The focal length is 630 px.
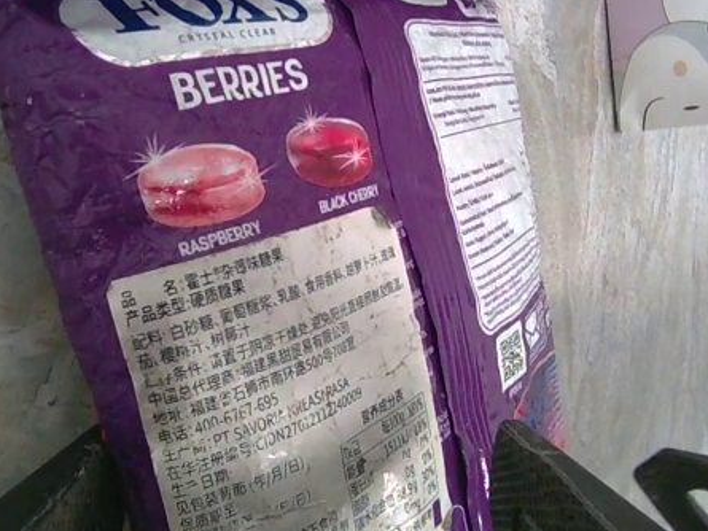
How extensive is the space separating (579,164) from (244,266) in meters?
0.188

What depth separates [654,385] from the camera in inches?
12.61

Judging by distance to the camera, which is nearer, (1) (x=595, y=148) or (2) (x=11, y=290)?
(2) (x=11, y=290)

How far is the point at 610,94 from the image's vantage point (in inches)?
10.28

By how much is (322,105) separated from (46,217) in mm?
43

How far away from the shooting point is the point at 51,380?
8.9 cm

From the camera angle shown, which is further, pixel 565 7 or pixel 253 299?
pixel 565 7

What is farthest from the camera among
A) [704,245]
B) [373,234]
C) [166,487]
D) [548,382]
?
[704,245]

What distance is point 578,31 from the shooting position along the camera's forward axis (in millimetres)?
234

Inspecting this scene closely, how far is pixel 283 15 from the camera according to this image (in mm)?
91

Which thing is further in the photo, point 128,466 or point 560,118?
point 560,118

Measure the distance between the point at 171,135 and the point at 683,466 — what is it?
0.593ft

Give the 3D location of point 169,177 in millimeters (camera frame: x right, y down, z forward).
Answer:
(-23, -11, 75)

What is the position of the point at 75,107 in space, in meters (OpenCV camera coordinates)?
(-0.033, -0.019, 0.070)

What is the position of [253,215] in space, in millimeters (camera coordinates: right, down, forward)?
(-14, -7, 83)

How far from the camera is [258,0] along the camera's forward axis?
3.50 inches

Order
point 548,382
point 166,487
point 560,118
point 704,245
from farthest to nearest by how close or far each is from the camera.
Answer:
point 704,245 → point 560,118 → point 548,382 → point 166,487

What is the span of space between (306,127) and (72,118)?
3.4 cm

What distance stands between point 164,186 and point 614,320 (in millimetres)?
241

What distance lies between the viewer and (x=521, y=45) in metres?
0.199

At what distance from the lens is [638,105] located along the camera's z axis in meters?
0.257

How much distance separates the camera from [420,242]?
0.356 ft

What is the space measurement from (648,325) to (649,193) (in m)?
0.063
